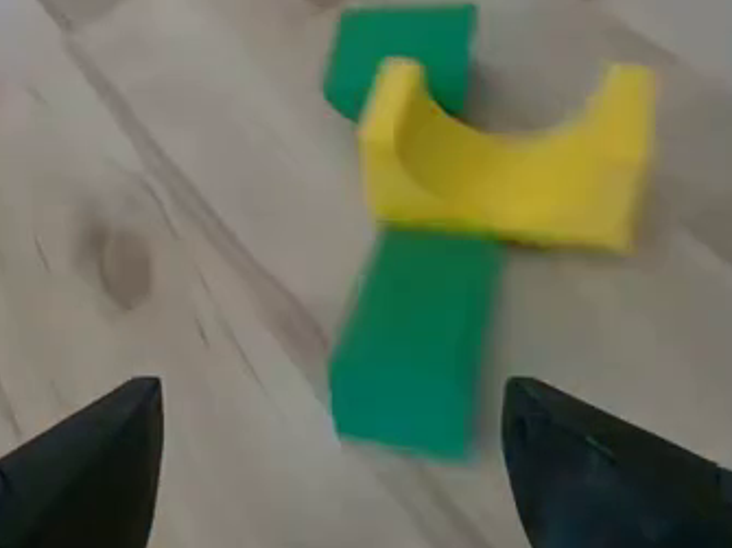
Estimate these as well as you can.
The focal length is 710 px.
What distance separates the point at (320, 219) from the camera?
It's about 7.7 in away.
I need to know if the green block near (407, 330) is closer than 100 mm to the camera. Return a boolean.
false
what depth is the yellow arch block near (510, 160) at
About 7.1 in from the camera.
